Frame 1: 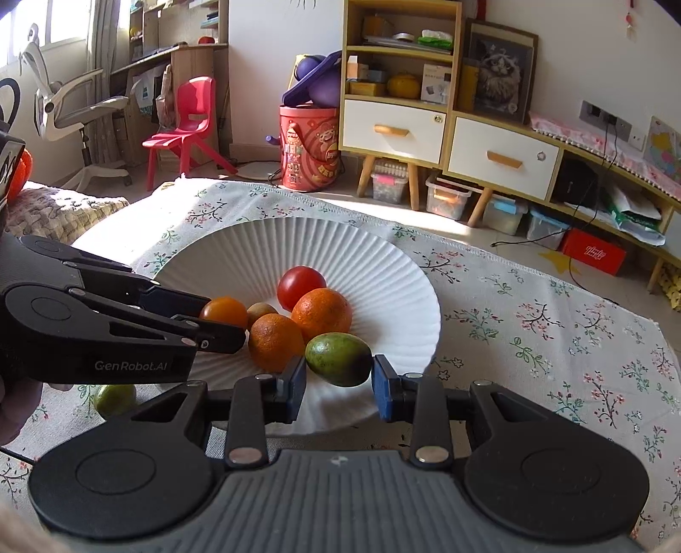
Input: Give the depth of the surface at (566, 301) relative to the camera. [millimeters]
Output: approx. 289 millimetres
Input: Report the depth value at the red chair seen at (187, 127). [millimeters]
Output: approx. 1255 millimetres
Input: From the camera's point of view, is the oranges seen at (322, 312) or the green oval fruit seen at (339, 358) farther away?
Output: the oranges
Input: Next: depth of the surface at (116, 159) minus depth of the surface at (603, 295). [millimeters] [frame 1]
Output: approx. 744 millimetres
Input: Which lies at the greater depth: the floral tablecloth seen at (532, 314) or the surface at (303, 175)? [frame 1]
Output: the surface at (303, 175)
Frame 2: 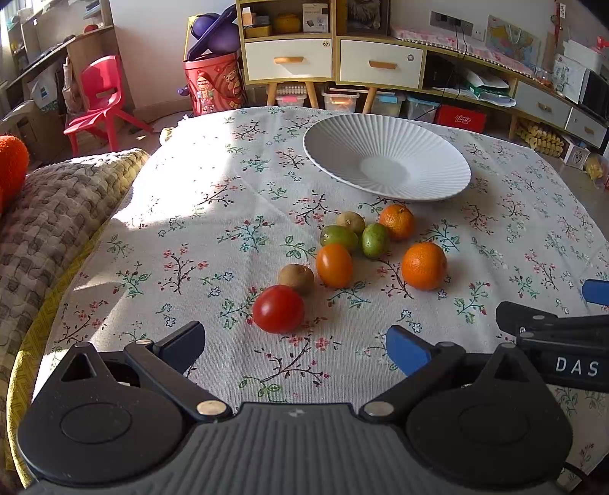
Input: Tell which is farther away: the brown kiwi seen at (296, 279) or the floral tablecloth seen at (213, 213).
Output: the floral tablecloth
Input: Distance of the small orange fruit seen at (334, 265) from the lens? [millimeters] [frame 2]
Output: approx. 225 millimetres
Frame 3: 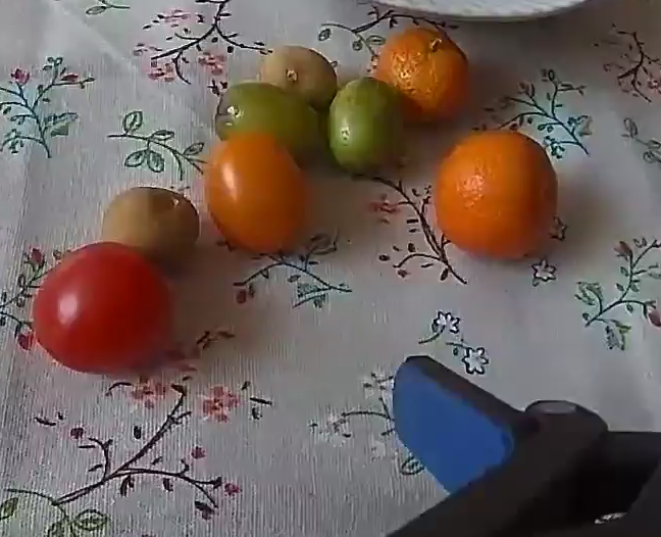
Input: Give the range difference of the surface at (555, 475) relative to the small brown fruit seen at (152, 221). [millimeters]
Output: approx. -128 millimetres
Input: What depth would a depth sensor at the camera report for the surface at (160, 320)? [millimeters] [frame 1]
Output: approx. 128 millimetres
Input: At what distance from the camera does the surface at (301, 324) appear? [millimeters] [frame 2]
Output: approx. 217 millimetres
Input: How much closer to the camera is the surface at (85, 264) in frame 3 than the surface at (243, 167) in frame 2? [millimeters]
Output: 161 millimetres
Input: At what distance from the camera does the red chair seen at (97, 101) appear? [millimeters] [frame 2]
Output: approx. 1014 millimetres
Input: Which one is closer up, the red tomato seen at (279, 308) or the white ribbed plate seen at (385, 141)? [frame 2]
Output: the red tomato
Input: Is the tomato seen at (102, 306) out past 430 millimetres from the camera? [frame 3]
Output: no
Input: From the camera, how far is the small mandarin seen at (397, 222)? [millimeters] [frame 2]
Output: approx. 255 millimetres
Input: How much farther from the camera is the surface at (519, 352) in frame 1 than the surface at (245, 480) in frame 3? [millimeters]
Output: 37 millimetres
